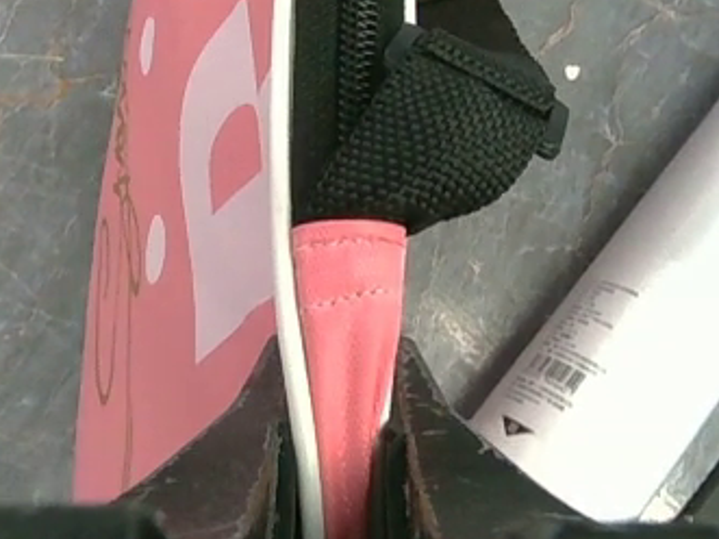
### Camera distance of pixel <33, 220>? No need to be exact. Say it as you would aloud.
thirty-three centimetres

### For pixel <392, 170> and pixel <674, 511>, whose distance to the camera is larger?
pixel <674, 511>

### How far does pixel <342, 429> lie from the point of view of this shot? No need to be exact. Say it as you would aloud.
ten centimetres

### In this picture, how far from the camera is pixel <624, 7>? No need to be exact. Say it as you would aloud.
thirty-eight centimetres

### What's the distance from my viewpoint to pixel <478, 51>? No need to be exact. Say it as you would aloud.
eleven centimetres

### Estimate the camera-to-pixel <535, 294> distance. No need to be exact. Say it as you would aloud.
thirty-five centimetres

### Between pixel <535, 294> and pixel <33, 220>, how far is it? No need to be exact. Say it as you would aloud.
twenty centimetres

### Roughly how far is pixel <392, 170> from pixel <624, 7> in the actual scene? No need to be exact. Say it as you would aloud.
thirty-one centimetres

